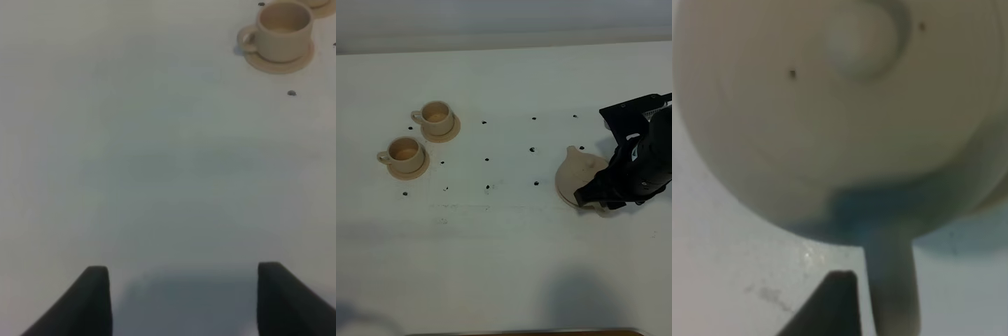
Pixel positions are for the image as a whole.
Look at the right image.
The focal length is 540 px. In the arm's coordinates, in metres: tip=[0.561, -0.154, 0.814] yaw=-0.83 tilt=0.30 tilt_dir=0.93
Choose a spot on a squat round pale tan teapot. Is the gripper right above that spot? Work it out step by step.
Squat round pale tan teapot: at (845, 93)
Where the gripper would land: (922, 224)
Offset right in the picture ≈ -0.016 m
Offset up in the picture ≈ 0.043 m
Picture right, in the arm's axes = (cos(yaw), sin(yaw)) = (cos(-0.83), sin(-0.83)) = (0.675, -0.738)
Picture up, in the arm's axes = (-sin(yaw), cos(yaw)) = (0.738, 0.675)
Move = offset right * picture right + offset up * picture up = -0.016 * (0.675, -0.738) + 0.043 * (0.738, 0.675) = (0.021, 0.041) m
Goal = tip + move = (0.561, -0.154) + (0.021, 0.041) = (0.582, -0.113) m
Length of the move = sqrt(0.021^2 + 0.041^2) = 0.046 m
Lined up (within 0.02 m)? 0.046 >= 0.02, so no
